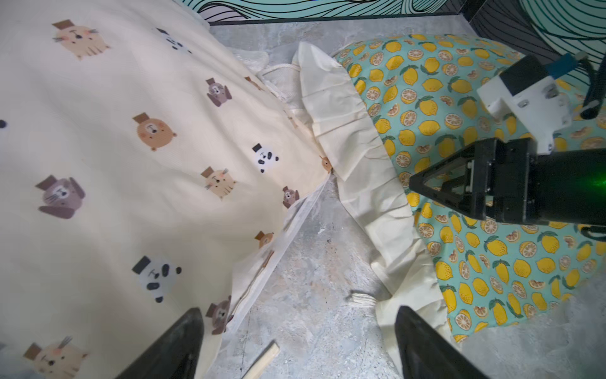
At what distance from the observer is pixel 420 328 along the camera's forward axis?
78 mm

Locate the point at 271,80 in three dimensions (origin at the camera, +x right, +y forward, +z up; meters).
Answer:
(-0.048, 0.359, 0.175)

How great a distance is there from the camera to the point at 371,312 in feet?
0.894

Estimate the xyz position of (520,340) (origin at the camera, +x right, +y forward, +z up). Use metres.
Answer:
(0.298, 0.284, -0.188)

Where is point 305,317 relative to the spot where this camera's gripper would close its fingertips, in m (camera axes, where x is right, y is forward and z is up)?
(0.007, 0.166, -0.095)

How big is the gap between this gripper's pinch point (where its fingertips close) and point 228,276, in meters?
0.118

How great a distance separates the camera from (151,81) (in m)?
0.195

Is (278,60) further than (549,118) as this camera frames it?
Yes

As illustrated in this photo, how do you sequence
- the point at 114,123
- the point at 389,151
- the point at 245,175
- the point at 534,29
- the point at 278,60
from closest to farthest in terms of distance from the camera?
the point at 114,123
the point at 245,175
the point at 389,151
the point at 278,60
the point at 534,29

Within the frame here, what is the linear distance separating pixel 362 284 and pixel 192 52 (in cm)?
33.8

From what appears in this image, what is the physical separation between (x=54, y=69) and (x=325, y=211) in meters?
0.292

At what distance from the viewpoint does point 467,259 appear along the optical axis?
11.22 inches

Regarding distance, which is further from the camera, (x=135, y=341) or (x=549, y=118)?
(x=549, y=118)

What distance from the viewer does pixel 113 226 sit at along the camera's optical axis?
0.156m

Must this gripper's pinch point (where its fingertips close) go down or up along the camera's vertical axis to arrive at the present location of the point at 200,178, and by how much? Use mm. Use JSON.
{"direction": "up", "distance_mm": 62}

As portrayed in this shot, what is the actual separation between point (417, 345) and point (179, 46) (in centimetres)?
30.2

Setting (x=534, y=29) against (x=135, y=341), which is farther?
(x=534, y=29)

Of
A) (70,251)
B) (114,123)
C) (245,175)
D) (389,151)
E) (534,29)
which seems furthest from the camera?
(534,29)

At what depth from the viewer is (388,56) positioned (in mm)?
337

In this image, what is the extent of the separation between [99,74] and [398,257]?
0.360 meters

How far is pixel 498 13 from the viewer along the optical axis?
56.6 cm

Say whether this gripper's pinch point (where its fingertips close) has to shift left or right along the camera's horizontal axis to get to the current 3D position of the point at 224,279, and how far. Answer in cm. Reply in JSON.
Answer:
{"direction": "left", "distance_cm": 6.7}

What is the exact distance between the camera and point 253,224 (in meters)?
0.223

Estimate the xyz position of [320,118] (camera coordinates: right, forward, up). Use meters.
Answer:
(0.032, 0.340, 0.108)

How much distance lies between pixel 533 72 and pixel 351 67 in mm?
236

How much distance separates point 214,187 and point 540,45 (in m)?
0.767

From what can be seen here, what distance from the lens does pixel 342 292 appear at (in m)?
0.277
